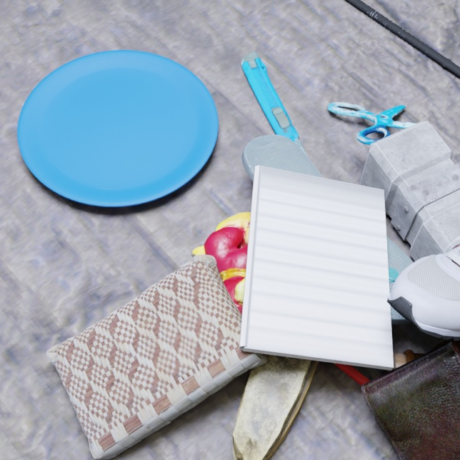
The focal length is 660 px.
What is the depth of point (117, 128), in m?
0.753
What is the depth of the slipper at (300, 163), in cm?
70.1
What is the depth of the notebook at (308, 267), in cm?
64.4
